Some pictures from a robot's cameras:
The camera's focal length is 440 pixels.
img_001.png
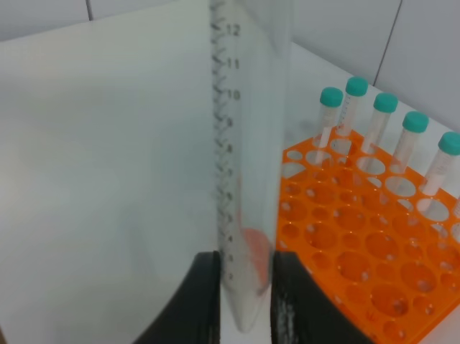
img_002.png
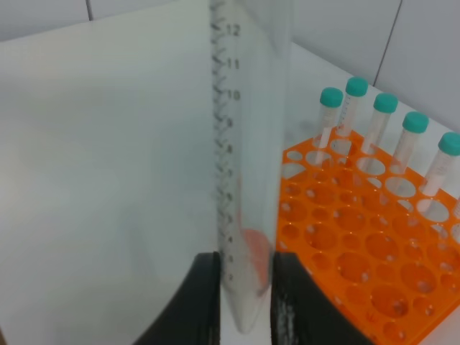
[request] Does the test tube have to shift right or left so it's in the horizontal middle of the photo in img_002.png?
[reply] left
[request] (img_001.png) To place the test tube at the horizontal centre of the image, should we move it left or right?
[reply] left
